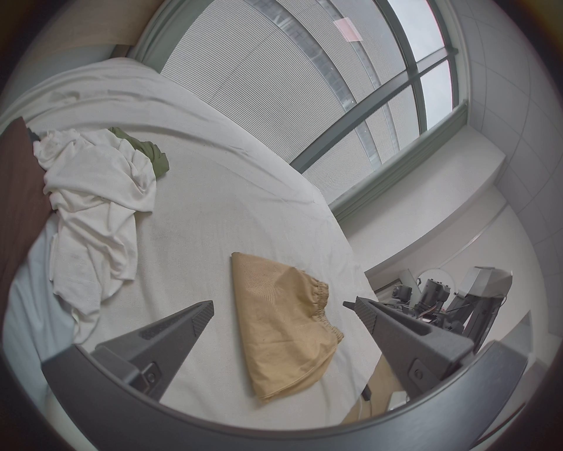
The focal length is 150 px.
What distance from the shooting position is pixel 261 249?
1.212 ft

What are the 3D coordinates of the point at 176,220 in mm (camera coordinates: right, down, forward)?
(-187, -10, 241)

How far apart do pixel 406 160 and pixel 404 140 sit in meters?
0.237

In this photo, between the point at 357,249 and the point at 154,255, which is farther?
the point at 357,249

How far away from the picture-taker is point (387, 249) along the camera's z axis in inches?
64.36

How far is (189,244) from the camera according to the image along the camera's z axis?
238mm

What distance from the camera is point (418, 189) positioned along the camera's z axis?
147.9 centimetres

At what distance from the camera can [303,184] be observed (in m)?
1.184

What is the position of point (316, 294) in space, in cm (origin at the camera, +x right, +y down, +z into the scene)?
(8.6, 16.5, 34.0)

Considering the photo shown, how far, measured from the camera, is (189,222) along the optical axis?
259 mm

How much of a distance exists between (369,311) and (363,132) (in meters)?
1.615

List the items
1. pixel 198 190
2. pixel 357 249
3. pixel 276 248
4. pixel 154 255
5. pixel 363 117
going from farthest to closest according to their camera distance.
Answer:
1. pixel 357 249
2. pixel 363 117
3. pixel 276 248
4. pixel 198 190
5. pixel 154 255

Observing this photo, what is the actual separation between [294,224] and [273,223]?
0.443ft

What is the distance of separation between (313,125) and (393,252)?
1670 mm

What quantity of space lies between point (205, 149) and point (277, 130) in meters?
0.905

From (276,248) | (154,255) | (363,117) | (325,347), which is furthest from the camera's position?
(363,117)

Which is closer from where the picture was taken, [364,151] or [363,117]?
[363,117]

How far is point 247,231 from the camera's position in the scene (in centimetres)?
37.1

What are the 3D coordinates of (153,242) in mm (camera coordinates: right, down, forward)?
(-194, 25, 189)

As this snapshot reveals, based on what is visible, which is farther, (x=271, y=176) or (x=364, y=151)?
(x=364, y=151)

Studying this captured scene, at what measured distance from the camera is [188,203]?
279 mm

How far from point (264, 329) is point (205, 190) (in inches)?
12.53

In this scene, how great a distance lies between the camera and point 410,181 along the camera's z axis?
155.4 centimetres
